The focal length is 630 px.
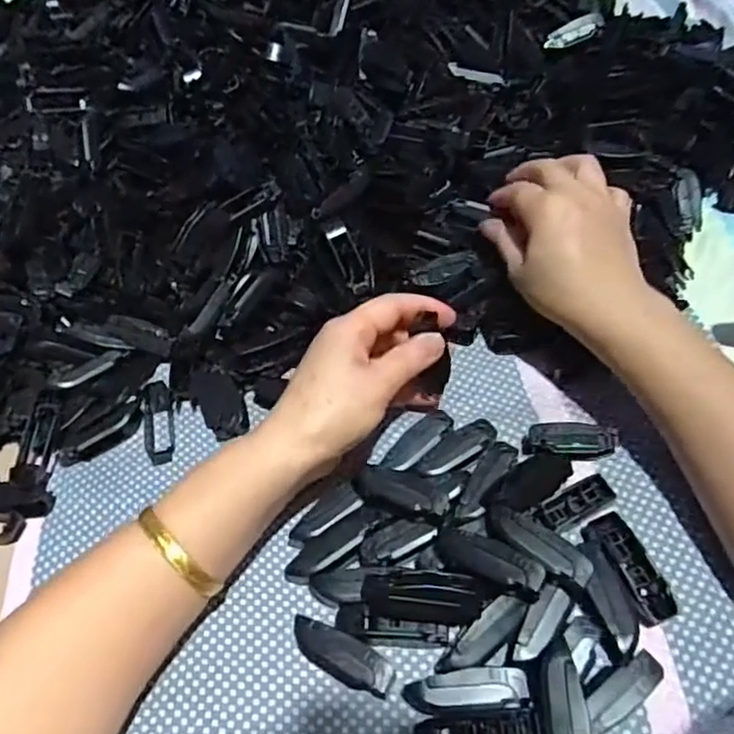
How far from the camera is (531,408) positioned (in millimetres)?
389

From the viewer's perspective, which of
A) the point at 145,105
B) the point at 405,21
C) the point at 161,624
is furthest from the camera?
the point at 405,21

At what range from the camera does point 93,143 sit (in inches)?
18.00

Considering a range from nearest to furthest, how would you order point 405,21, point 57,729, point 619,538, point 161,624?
point 57,729
point 161,624
point 619,538
point 405,21

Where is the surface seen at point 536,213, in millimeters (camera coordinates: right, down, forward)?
(97, -88, 364)

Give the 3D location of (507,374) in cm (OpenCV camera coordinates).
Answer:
(9.0, 0.5, 40.7)

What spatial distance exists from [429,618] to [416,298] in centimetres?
17.1

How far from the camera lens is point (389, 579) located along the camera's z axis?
0.311 meters

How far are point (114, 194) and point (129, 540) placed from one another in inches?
10.57

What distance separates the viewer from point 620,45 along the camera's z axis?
53.2cm

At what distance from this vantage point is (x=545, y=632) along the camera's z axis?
297 mm

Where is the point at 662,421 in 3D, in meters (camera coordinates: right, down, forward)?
(0.155, 0.029, 0.333)

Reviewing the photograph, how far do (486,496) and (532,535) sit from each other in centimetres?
3.7

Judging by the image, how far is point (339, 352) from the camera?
0.329 metres

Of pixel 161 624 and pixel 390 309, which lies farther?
pixel 390 309

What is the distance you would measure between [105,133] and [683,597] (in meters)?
0.469

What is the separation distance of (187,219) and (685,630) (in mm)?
384

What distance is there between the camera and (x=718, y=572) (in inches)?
12.55

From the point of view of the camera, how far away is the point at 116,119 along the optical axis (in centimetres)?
45.8

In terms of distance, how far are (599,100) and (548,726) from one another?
464 millimetres

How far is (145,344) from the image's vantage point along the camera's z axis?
16.96 inches

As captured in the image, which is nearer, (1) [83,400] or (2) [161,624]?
(2) [161,624]

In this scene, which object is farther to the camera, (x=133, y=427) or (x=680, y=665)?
(x=133, y=427)
